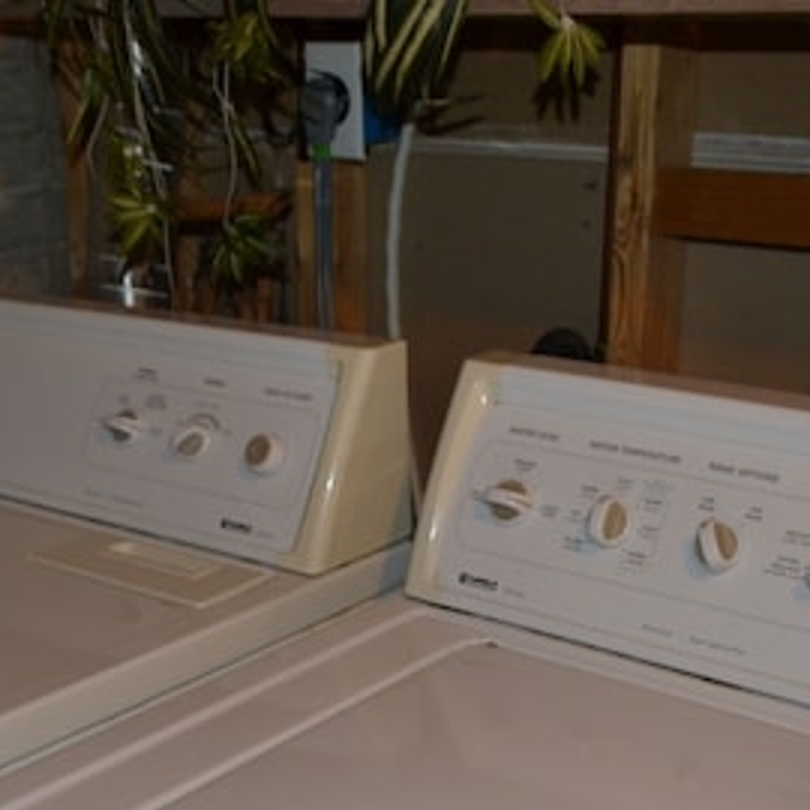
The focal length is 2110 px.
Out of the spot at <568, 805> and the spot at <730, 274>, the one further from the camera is the spot at <730, 274>.
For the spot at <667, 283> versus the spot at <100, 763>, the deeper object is the spot at <667, 283>.
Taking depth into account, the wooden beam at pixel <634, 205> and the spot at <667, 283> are 7 cm apart.
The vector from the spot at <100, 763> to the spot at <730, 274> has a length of 69 cm.
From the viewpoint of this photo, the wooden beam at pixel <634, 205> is 160 cm away.
